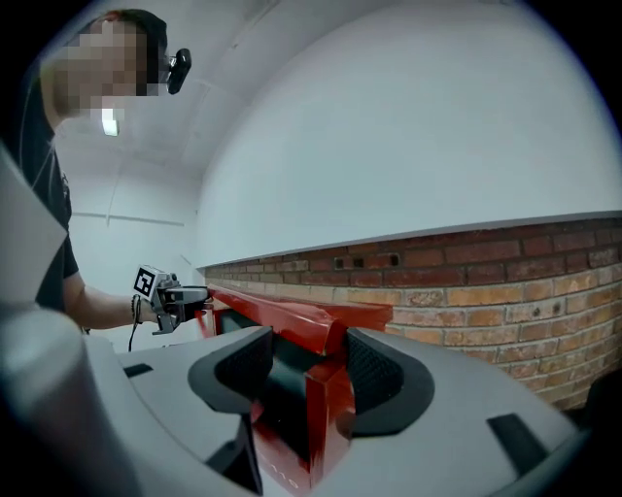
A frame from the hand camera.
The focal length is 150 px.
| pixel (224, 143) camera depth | 60.5 inches. |
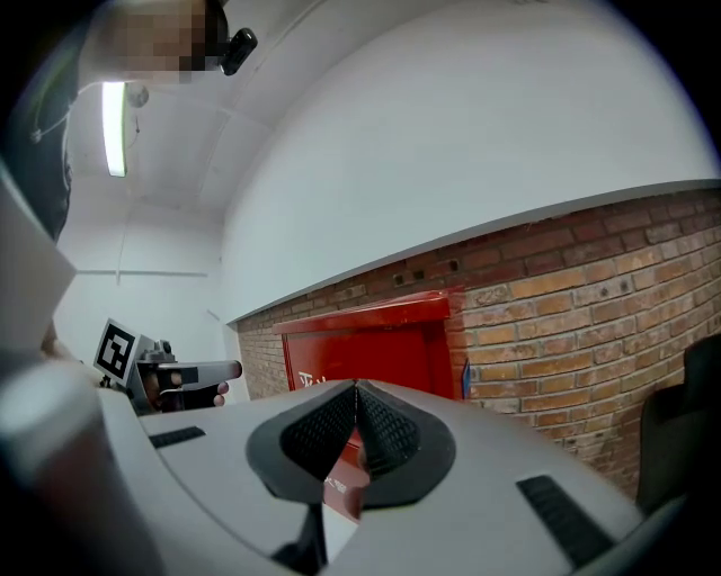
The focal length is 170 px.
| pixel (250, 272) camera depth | 49.3 inches. |
